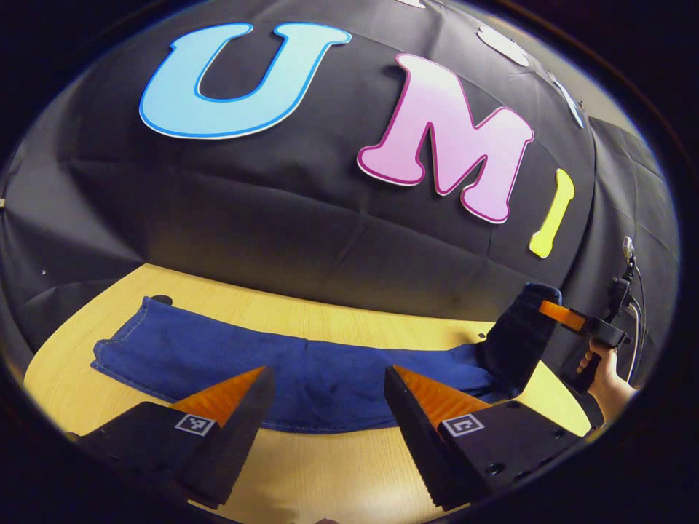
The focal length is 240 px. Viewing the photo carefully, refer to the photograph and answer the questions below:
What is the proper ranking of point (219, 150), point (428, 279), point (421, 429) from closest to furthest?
point (421, 429) < point (219, 150) < point (428, 279)

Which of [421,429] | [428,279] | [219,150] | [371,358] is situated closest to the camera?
[421,429]

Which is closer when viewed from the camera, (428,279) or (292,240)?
(292,240)

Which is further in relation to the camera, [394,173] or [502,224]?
[502,224]

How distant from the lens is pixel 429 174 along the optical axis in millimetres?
348

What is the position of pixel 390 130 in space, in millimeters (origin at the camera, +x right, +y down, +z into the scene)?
(66, -226, 299)

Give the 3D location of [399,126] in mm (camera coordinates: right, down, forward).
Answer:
(81, -234, 297)

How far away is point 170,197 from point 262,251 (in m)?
0.213

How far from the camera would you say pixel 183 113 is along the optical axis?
0.213 meters

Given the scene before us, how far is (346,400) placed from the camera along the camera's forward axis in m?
0.283

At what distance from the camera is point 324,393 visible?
0.287 m

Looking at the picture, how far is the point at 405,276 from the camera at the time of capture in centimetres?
48.3

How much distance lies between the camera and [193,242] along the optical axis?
14.99 inches

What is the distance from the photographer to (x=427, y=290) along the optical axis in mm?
518

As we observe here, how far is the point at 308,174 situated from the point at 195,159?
184 mm

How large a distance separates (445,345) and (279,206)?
0.501 metres

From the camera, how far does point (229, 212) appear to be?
1.134 ft

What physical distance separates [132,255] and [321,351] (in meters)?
0.511

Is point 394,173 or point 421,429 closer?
point 421,429

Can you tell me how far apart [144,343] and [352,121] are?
1.646 feet

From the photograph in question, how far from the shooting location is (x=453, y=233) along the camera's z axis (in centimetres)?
42.5

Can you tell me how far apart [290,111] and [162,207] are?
29.3cm

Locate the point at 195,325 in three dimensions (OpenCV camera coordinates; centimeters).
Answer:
(-26.4, 12.5, 32.6)
